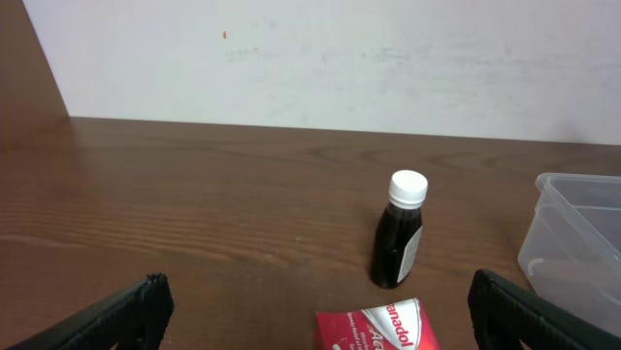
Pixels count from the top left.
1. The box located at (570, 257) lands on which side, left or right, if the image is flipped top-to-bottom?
Right
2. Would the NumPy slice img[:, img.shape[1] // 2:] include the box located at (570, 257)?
Yes
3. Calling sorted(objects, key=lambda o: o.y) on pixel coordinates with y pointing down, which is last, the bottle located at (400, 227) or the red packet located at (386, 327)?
The red packet
